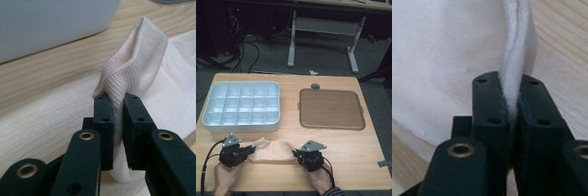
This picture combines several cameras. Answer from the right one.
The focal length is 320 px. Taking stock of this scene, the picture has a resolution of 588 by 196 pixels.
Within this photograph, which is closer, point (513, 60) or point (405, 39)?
point (513, 60)

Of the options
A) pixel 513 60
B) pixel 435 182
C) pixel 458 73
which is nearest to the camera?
pixel 435 182

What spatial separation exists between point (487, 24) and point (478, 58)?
0.01m

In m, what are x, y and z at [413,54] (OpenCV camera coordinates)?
(-0.032, -0.018, 0.133)

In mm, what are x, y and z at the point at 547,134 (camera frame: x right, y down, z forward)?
(13, 8, 73)

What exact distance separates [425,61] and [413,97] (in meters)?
0.02

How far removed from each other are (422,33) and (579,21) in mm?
79

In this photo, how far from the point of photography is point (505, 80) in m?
0.10

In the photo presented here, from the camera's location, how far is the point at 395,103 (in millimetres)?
120

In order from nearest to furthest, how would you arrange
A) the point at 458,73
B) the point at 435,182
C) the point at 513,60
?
the point at 435,182
the point at 513,60
the point at 458,73

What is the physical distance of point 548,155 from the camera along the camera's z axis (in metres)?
0.07

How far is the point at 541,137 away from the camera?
0.240ft

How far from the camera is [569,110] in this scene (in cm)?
13.8

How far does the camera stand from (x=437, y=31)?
5.41 inches

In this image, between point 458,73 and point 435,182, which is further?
point 458,73

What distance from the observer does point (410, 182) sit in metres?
0.12

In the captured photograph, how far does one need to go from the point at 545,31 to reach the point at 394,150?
91 mm

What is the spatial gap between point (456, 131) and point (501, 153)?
0.01m

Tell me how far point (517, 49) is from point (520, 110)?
0.091ft

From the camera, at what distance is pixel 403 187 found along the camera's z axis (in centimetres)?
12.2

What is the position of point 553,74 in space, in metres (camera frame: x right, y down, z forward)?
(0.028, -0.011, 0.147)

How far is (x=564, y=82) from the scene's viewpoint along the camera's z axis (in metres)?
0.14

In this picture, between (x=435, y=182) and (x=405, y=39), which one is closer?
(x=435, y=182)
